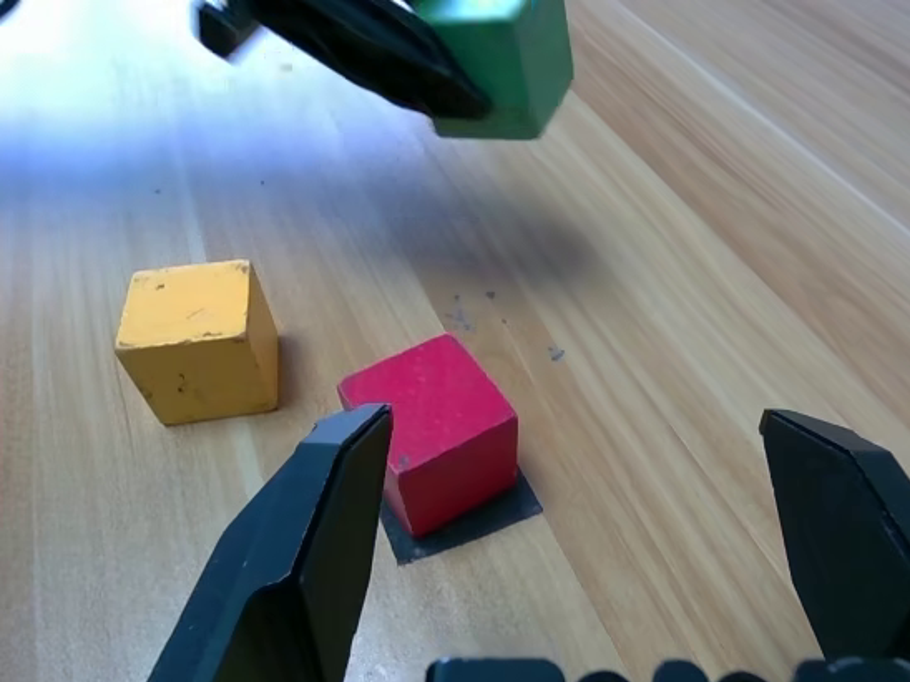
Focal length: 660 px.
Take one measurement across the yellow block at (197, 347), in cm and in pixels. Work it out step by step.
Physical span ≈ 5.5 cm
Edges: (187, 265), (206, 418)
Span in the image = √((206 - 187)² + (418 - 265)²) = 154 px
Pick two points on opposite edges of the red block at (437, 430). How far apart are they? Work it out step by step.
Physical span ≈ 5.5 cm
Edges: (399, 353), (475, 506)
Span in the image = √((475 - 399)² + (506 - 353)²) = 171 px
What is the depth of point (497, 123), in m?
0.225
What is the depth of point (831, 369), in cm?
25.6
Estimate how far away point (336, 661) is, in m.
0.092
